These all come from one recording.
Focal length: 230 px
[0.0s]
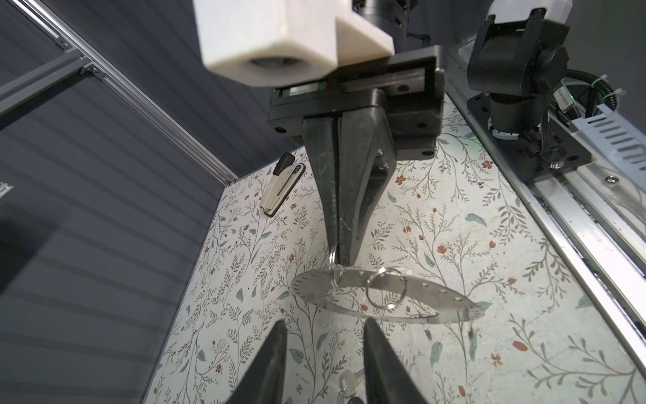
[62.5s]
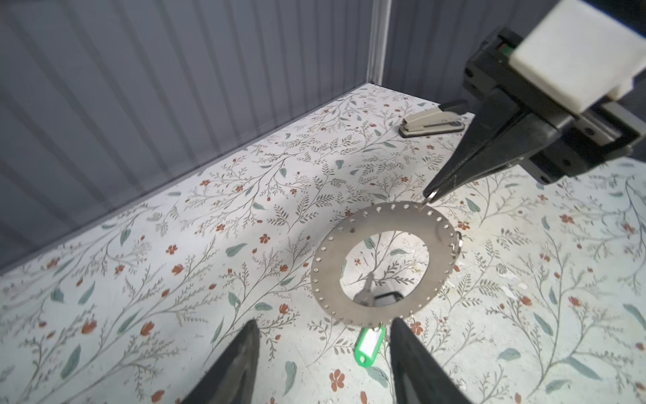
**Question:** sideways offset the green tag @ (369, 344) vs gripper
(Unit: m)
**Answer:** 0.054 metres right.

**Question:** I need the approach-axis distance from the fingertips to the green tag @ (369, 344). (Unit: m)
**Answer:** 0.097 metres.

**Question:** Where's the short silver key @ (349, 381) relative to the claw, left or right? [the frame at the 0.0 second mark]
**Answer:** Right.

